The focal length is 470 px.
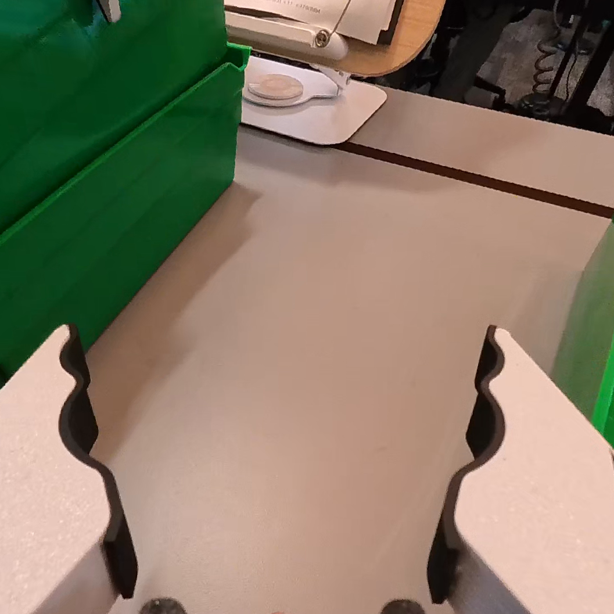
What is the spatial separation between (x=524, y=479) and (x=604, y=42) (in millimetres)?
1987

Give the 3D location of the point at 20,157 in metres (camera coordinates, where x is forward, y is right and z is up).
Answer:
(0.201, -0.123, 0.062)

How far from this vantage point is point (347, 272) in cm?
35.2

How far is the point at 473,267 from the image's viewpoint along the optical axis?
1.205 feet

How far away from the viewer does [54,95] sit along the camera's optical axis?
0.690ft

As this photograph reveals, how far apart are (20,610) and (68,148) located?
0.719 feet

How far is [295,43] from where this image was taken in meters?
0.392

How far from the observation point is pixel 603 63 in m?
1.683

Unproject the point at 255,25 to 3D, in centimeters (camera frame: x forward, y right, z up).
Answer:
(39.5, -4.2, 21.8)

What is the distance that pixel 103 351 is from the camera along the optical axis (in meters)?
0.278

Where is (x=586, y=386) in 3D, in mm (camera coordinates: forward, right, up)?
(183, 106, -32)

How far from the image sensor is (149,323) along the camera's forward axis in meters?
0.298

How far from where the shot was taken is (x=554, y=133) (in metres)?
0.550

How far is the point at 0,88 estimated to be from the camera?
185 millimetres
